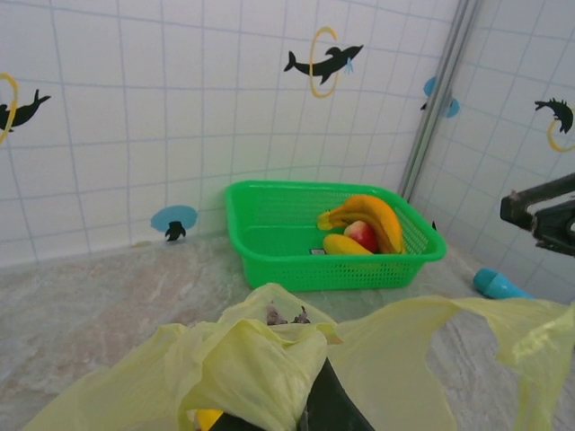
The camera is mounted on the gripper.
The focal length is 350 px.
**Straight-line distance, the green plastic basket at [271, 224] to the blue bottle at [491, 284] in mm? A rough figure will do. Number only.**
434

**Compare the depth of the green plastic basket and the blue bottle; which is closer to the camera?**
blue bottle

